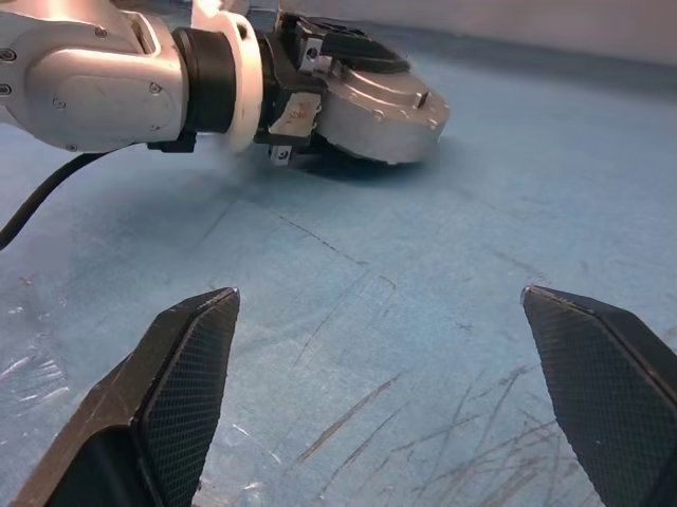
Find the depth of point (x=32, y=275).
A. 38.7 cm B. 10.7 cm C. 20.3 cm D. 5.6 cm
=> C
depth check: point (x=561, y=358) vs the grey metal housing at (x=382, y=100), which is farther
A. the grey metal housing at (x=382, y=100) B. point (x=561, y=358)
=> A
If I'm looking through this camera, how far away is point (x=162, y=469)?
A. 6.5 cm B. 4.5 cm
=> A
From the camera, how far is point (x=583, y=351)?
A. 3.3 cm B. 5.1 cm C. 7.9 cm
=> C
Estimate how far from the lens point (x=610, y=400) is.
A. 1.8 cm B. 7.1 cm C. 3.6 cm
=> B
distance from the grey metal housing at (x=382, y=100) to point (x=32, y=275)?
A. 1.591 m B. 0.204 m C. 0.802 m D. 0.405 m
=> B
